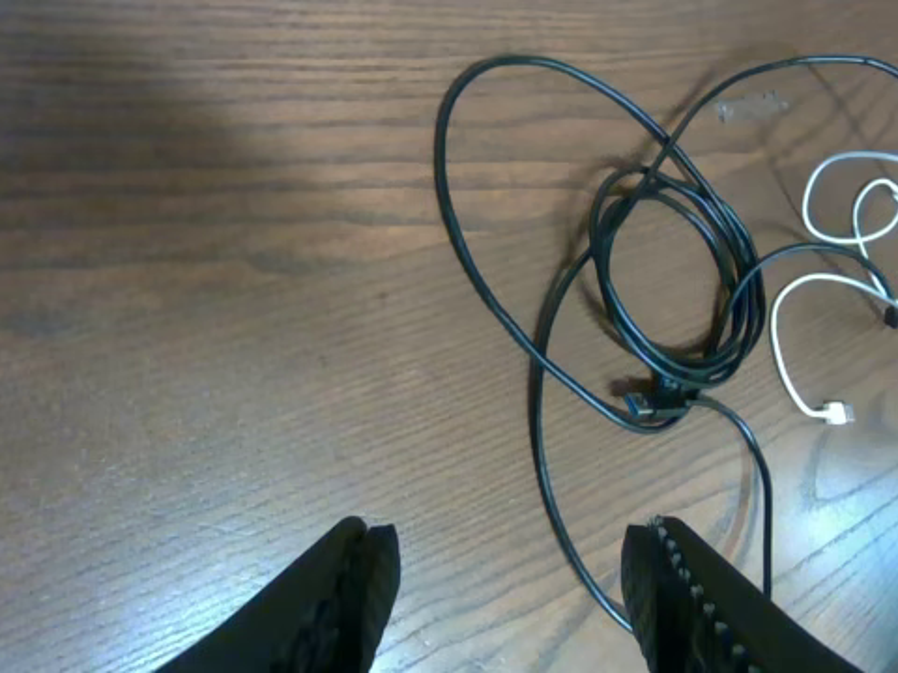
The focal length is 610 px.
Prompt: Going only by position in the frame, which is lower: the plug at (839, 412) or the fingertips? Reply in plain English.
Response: The fingertips are lower in the frame.

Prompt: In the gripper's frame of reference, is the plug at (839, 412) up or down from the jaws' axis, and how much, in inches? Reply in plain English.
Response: You'd move 6.3 in down.

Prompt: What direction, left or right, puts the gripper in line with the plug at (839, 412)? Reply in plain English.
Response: The plug at (839, 412)? right.

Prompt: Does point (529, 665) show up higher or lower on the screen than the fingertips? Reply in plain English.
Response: Point (529, 665) is lower in the picture.

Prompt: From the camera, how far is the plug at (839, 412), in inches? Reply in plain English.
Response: It's about 16.6 in away.

